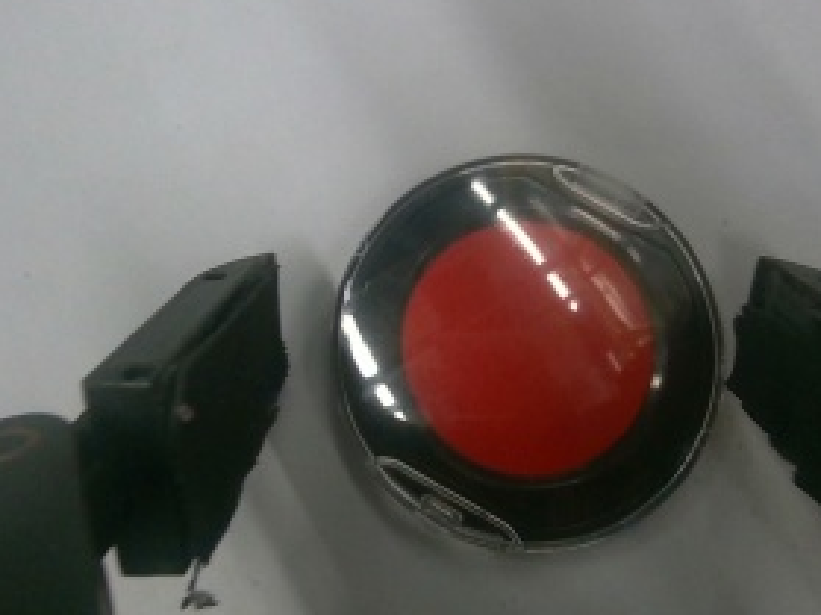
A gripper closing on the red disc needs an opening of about 3.9 centimeters.
